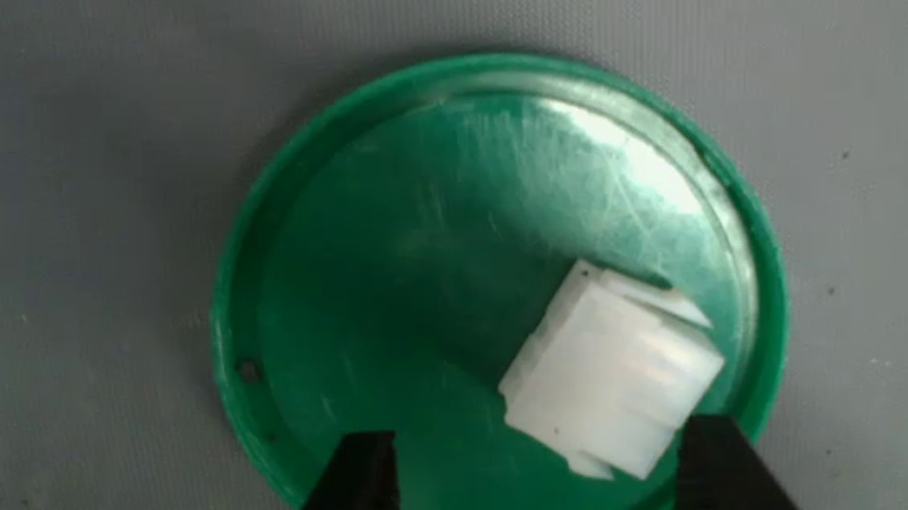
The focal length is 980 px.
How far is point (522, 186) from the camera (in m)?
0.150
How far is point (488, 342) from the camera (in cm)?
15.8
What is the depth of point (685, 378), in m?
0.158
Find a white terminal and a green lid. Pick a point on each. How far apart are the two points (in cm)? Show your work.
White terminal: pixel (616, 372), depth ~ 15.7 cm
Green lid: pixel (459, 262), depth ~ 15.3 cm
Difference across the image ~ 3.1 cm
Depth difference = 15.7 - 15.3 = 0.4 cm
Straight-line distance = sqrt(difference across the image**2 + depth difference**2) = sqrt(3.1**2 + 0.4**2) = 3.1 cm
